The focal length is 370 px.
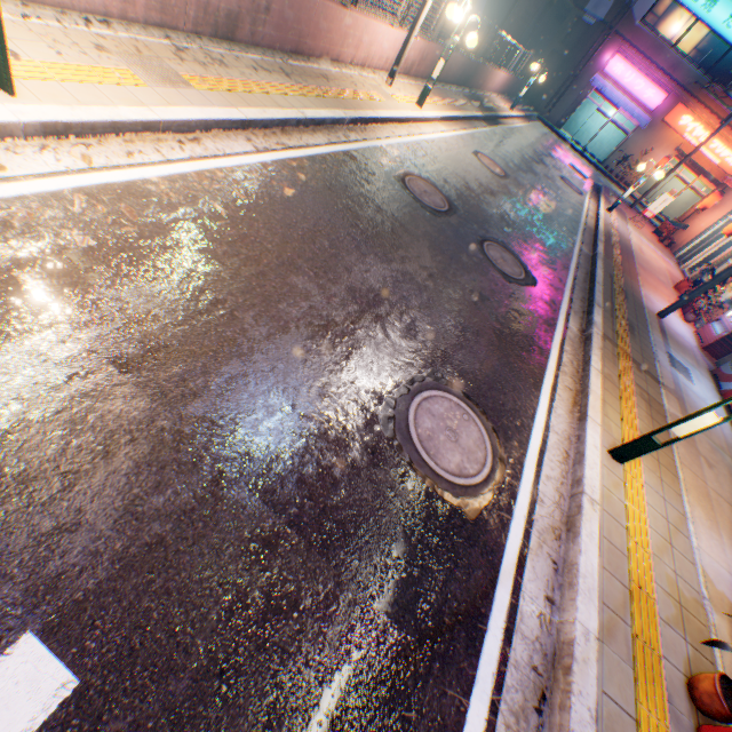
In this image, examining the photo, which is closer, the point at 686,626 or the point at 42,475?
the point at 42,475

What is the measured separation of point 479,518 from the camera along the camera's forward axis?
3.33 metres

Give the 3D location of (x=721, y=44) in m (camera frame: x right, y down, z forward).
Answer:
(22.44, -20.34, 23.12)

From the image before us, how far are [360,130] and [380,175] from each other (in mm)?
1629

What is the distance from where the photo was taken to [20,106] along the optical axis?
322 cm

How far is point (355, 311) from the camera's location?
4.17 m

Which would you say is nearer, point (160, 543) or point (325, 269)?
point (160, 543)

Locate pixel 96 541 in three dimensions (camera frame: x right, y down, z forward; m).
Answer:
(-1.46, 0.95, 1.99)

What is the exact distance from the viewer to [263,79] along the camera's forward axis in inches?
244

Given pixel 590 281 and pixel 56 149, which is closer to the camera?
pixel 56 149

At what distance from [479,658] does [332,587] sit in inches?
48.3

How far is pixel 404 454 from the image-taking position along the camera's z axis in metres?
3.34

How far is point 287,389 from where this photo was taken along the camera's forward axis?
3.13m

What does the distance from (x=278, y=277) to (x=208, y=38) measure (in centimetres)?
514

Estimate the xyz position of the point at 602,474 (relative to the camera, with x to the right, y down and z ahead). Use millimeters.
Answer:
(2780, 1272, 4309)

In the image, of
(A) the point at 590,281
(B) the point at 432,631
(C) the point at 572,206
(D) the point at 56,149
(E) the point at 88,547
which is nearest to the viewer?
(E) the point at 88,547

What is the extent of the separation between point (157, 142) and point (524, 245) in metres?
7.52

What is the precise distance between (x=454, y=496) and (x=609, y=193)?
79.3 ft

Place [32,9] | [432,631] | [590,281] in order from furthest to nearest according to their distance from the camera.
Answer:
[590,281] > [32,9] > [432,631]

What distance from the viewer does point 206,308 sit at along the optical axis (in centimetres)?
321

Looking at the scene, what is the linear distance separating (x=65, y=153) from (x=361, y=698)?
4.99 m

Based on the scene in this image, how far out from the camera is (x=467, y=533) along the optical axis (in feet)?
10.4

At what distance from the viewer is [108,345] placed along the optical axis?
262 centimetres
